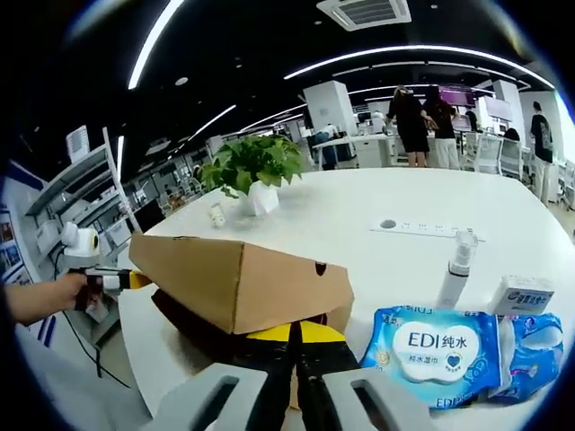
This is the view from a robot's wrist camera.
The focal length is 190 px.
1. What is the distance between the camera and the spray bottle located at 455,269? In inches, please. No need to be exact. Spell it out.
Six inches.
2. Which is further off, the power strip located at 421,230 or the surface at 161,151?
The surface at 161,151.
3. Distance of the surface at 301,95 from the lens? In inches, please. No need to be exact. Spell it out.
One hundred ninety-three inches.
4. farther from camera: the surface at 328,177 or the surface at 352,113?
The surface at 352,113.
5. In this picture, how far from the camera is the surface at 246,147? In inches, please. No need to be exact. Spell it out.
Twenty-two inches.
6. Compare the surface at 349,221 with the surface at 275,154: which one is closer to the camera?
The surface at 349,221.
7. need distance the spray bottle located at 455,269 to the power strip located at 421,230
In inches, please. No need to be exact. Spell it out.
Ten inches.
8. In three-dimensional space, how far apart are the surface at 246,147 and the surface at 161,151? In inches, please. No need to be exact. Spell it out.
Two hundred seventy-five inches.
